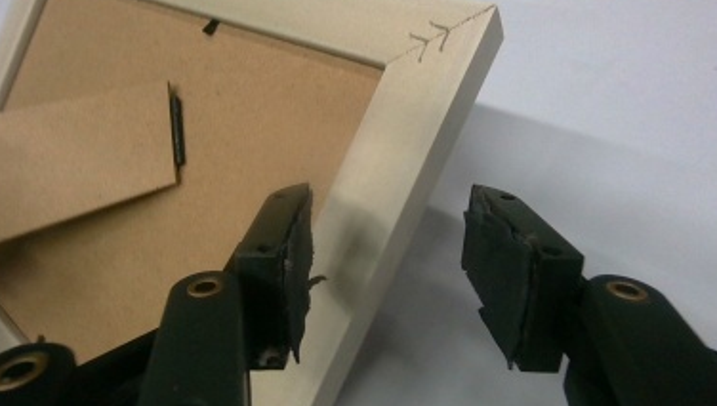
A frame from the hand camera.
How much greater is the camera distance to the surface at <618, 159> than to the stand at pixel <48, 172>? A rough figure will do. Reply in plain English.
The depth of the surface at <618, 159> exceeds that of the stand at pixel <48, 172> by 27 mm.
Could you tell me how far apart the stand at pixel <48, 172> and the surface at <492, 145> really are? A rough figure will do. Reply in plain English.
The stand at pixel <48, 172> and the surface at <492, 145> sit about 182 mm from each other.
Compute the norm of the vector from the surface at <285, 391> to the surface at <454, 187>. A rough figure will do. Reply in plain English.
The 3D distance between the surface at <285, 391> and the surface at <454, 187> comes to 112 mm.
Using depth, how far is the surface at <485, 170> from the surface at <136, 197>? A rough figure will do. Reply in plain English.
The Euclidean distance from the surface at <485, 170> to the surface at <136, 197> measures 147 mm.
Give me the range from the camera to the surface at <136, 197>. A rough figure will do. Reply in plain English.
The surface at <136, 197> sits 160 mm from the camera.
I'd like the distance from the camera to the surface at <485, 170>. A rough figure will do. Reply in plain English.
The image puts the surface at <485, 170> at a depth of 188 mm.
